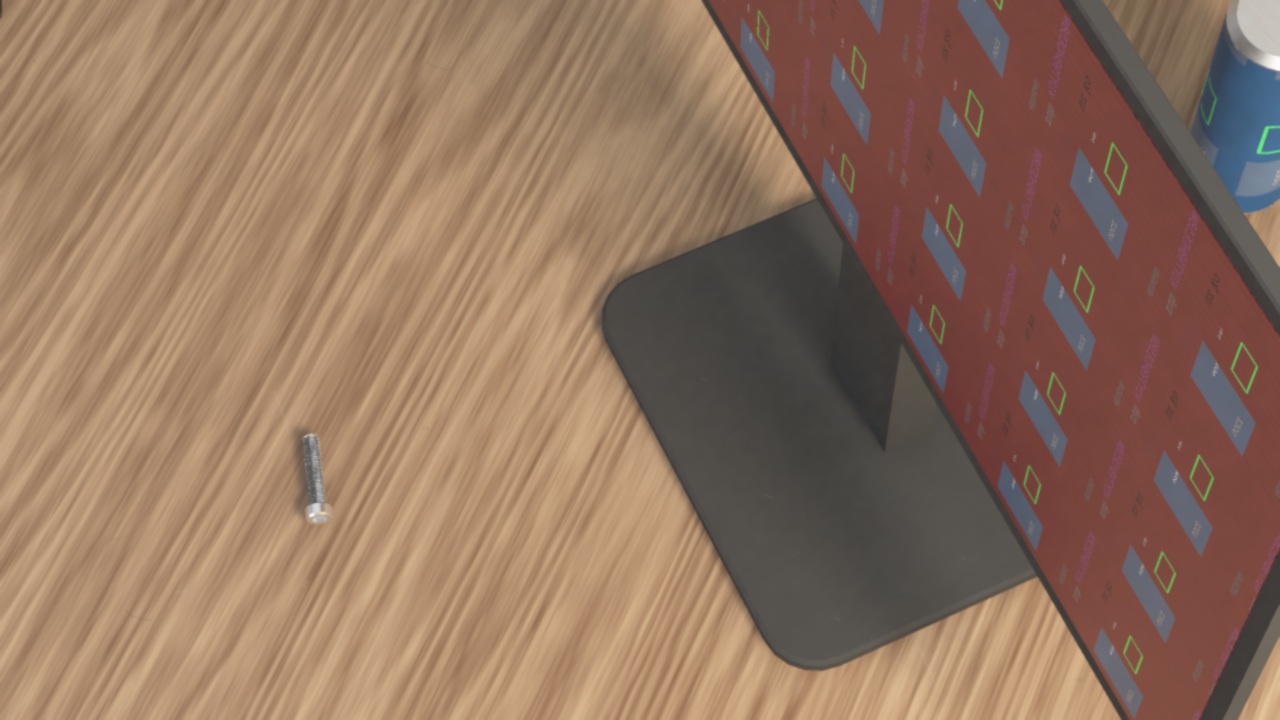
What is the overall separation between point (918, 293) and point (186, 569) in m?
0.383

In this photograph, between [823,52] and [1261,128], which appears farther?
[1261,128]

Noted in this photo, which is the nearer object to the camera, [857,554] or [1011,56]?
[1011,56]

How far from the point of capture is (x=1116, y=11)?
1.444 meters

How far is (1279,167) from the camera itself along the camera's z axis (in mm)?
1349

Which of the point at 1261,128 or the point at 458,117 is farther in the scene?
the point at 458,117

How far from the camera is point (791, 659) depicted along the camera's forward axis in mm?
1274

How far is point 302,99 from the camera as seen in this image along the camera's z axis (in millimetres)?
1424

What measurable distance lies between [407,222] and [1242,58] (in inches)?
16.01

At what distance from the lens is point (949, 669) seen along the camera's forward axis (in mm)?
1280

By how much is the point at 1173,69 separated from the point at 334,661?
0.515 meters

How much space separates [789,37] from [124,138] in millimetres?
407

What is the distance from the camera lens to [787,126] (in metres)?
1.217

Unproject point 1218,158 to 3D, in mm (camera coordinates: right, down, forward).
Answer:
(275, -96, 1350)

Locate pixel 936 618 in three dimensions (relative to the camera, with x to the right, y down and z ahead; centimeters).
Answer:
(13.4, 11.7, 128.4)

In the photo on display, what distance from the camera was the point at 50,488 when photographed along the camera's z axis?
4.351 feet

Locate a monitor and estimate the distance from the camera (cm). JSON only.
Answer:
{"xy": [1020, 328], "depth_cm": 103.5}

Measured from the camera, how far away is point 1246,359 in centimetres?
85.2
